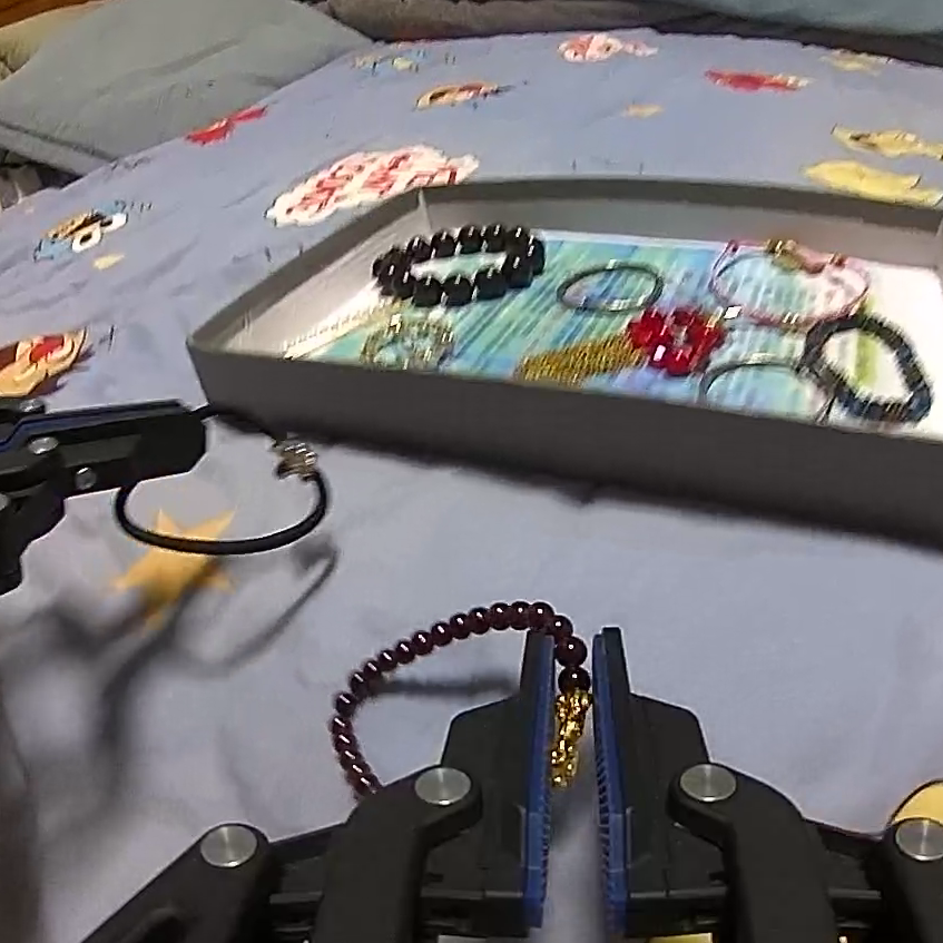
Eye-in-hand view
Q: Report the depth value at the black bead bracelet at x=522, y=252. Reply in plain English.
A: About 12.8 inches.
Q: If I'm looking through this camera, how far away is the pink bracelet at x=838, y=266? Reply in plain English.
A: The camera is 11.3 inches from the pink bracelet at x=838, y=266.
